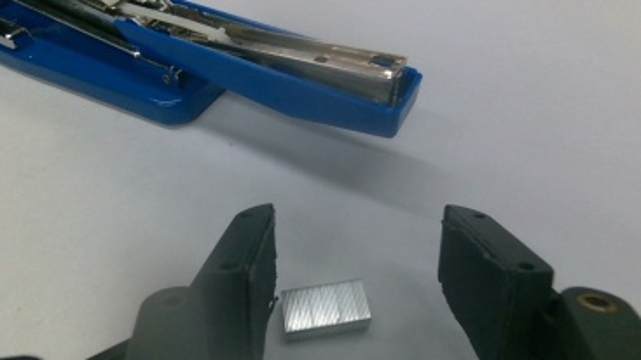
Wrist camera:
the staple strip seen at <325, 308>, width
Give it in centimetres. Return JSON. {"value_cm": 1.4}
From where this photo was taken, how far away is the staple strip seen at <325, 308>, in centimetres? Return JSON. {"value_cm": 10.8}
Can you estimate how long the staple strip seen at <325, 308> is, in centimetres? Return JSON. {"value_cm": 2.5}
